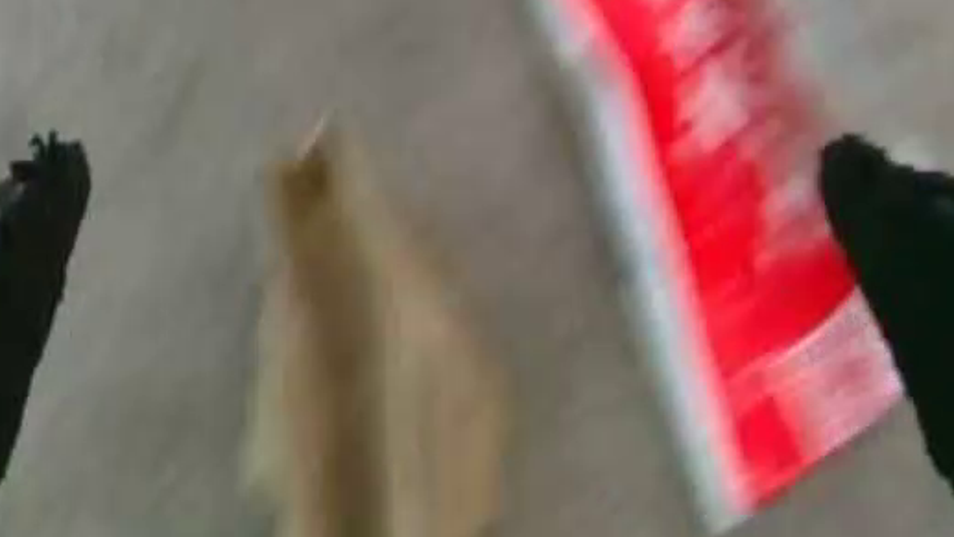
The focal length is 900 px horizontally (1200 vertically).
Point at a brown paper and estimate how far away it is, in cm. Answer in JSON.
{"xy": [382, 432], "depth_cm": 24.0}
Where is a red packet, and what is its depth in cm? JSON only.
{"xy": [726, 194], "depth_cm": 28.0}
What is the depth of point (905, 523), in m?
0.27
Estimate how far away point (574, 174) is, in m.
0.30
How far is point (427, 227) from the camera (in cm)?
30.2
